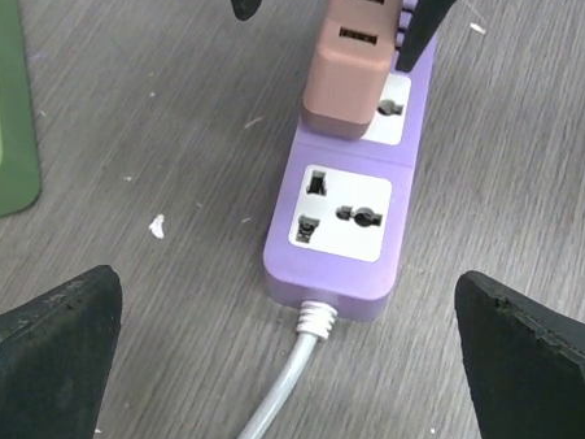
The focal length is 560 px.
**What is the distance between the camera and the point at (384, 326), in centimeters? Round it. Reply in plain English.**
Measured from the camera, the point at (384, 326) is 22 cm away.

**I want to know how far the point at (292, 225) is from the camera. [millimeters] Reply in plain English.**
The point at (292, 225) sits 206 mm from the camera.

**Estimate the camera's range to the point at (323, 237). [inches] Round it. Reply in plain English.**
The point at (323, 237) sits 8 in from the camera.

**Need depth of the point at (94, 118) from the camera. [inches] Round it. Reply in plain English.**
The point at (94, 118) lies at roughly 10 in from the camera.

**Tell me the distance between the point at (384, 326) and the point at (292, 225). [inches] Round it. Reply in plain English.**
Straight-line distance, the point at (384, 326) to the point at (292, 225): 2 in.

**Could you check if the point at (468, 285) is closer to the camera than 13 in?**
Yes.

